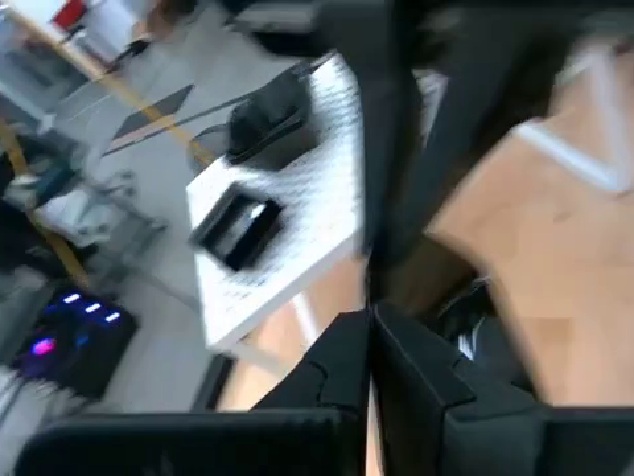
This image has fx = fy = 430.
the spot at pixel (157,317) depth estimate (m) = 2.34
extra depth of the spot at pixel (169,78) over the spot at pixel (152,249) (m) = 2.11
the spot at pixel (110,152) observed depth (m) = 4.69
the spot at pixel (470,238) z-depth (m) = 0.40
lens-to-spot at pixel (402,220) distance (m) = 0.13
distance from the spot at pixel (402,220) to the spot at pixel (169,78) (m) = 5.45
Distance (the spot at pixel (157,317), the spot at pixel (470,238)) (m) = 2.23
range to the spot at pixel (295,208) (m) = 0.33
